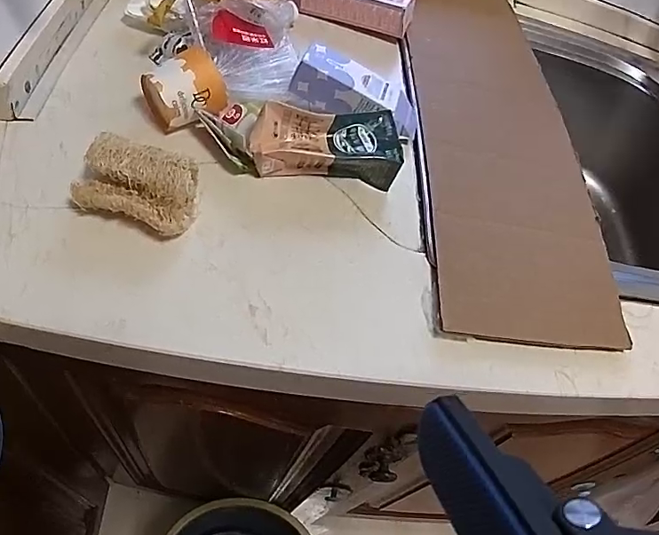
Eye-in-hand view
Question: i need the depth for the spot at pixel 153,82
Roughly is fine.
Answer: Approximately 0.38 m.

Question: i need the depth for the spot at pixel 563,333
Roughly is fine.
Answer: Approximately 0.36 m.

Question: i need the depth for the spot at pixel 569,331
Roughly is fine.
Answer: Approximately 0.36 m.

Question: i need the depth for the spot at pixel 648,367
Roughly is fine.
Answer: Approximately 0.36 m.

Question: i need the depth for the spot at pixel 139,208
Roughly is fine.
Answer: Approximately 0.34 m.

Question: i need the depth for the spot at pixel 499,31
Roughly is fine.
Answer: Approximately 0.61 m.

